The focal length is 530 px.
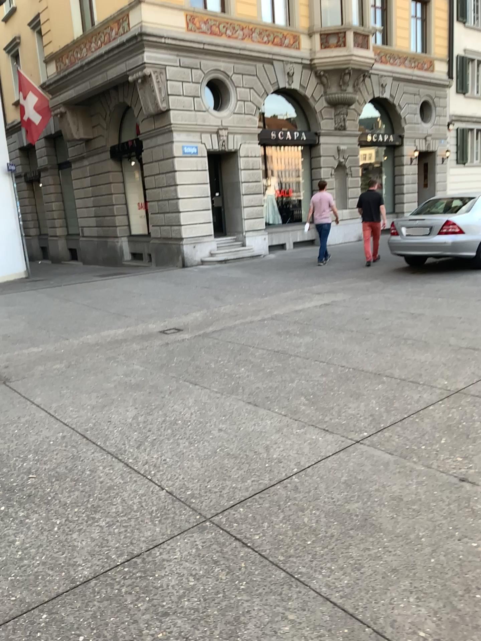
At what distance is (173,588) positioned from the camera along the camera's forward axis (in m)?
2.09

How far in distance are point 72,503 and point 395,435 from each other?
1896 millimetres

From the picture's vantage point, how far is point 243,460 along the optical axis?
3.09 m

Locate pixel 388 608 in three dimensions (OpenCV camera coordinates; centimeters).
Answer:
(52, 103, 190)

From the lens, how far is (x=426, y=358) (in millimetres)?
4680

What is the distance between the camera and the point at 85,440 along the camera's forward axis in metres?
3.56

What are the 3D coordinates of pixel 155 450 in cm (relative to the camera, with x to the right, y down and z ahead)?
(-53, 82, 331)

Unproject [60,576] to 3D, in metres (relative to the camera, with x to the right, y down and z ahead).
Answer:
(-0.76, 1.07, 2.23)

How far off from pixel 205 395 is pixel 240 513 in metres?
1.76

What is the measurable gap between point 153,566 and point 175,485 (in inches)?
25.0

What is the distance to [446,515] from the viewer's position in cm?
240

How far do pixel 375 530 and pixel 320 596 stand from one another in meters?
0.47

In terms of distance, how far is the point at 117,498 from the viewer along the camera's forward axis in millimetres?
2783

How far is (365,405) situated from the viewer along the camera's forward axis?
378 cm

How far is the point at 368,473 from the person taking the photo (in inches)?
111

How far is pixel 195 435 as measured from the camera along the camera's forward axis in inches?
138

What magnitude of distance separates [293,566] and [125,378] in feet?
9.97
